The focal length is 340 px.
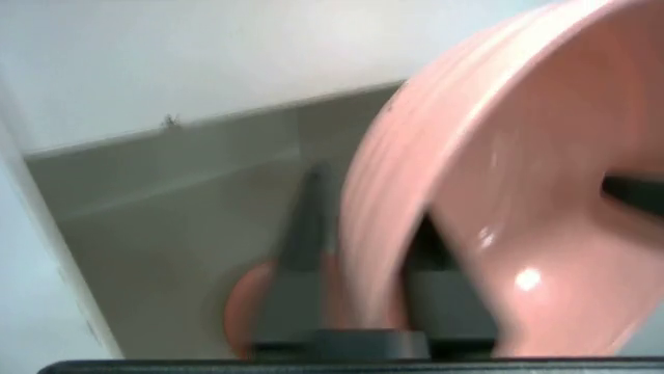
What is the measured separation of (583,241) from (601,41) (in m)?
0.090

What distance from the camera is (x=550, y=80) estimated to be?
12.8cm

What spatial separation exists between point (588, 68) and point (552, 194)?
0.197 ft

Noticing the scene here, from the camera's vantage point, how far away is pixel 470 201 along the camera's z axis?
0.506 feet

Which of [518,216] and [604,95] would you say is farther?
[518,216]

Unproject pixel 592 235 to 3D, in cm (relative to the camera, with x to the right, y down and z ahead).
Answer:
(12.0, 1.9, 15.5)

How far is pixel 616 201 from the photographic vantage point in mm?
144

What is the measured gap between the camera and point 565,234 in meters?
0.159

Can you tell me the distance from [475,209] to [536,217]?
3.2 centimetres

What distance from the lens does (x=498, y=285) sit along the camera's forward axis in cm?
15.9

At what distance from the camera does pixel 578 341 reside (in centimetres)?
14.5

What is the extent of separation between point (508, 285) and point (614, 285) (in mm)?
42

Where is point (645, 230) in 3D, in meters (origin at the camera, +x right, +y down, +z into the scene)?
(0.134, 0.016, 0.144)

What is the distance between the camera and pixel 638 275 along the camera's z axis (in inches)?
5.66

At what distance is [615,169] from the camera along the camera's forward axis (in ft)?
0.474

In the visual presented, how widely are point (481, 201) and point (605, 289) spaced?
0.065 m

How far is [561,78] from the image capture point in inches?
4.97

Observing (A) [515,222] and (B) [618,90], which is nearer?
(B) [618,90]

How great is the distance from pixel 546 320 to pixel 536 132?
8.4 cm

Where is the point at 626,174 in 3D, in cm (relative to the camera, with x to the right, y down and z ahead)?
(12.4, -0.8, 14.1)

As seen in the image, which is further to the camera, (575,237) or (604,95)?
(575,237)
